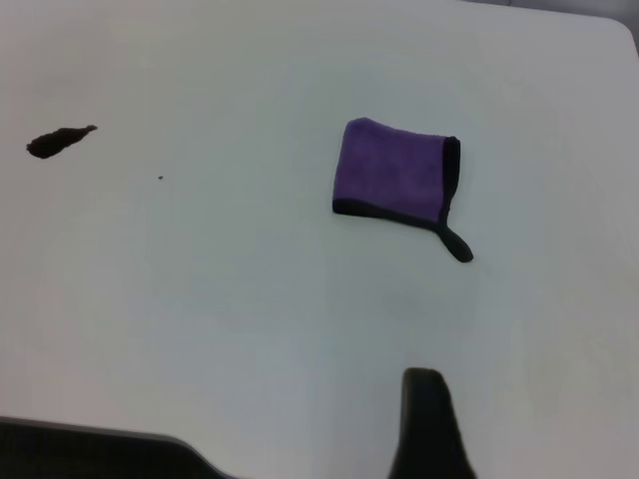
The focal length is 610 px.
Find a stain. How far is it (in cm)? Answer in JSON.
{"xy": [61, 140], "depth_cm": 61.1}
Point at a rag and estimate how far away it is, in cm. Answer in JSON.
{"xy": [393, 174], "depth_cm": 58.7}
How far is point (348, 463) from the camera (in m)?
0.451
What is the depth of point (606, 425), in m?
0.476
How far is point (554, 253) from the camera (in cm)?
56.1
